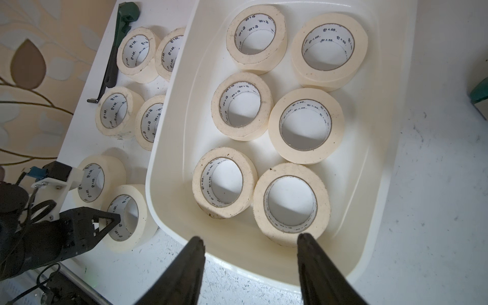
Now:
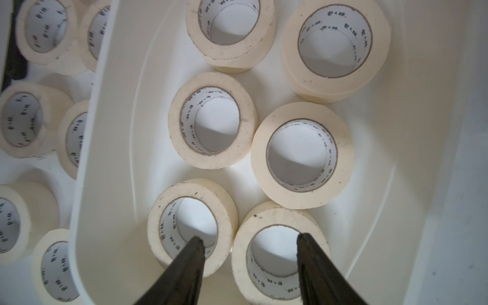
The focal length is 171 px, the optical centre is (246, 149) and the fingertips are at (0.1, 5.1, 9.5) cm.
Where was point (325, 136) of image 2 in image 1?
[323, 112]
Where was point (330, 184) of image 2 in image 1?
[326, 144]
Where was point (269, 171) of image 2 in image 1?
[281, 136]
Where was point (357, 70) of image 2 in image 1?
[344, 64]
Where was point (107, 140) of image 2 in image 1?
[173, 116]
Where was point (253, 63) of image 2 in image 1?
[271, 66]
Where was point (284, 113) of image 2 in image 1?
[292, 96]
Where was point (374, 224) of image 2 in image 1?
[362, 175]
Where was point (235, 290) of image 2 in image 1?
[254, 225]
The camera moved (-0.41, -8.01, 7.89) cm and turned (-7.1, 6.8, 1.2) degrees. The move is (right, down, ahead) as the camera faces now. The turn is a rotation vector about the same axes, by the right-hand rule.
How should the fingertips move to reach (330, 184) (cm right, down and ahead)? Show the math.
In image 1: (326, 144)
Lens distortion: small
Corrected for the turn = (326, 144) rotated by (7.1, -6.8, -1.2) degrees = (303, 122)
Parallax in y = 122 - 184 = -62 px
Pixels from centre = 122 - 149 = -27 px
Depth = (focal length · move down - pixels from centre · move ahead) / parallax = (171 · (-8.01) - (-27) · 7.89) / (-62) = (-1369.71 - (-213.03)) / (-62) = -1156.68 / (-62) = 18.7 cm
Right of the camera ≈ 9.1 cm
Down from the camera ≈ 3.5 cm
Offset = (right, down, depth) - fingertips = (9.1, 3.5, 18.7) - (0.1, 5.1, 9.5) = (9.0, -1.6, 9.2) cm
Is that point where the fingertips would close? no
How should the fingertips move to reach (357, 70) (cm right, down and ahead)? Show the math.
In image 1: (344, 64)
Lens distortion: small
Corrected for the turn = (344, 64) rotated by (7.1, -6.8, -1.2) degrees = (322, 40)
Parallax in x = 322 - 357 = -35 px
Pixels from centre = 322 - 246 = 76 px
Depth = (focal length · move right - pixels from centre · move ahead) / parallax = (171 · (-0.41) - 76 · 7.89) / (-35) = (-70.11 - 599.64) / (-35) = -669.75 / (-35) = 19.1 cm
Right of the camera ≈ 12.4 cm
Down from the camera ≈ -8.2 cm
Offset = (right, down, depth) - fingertips = (12.4, -8.2, 19.1) - (0.1, 5.1, 9.5) = (12.3, -13.3, 9.6) cm
Is that point where the fingertips would close? no
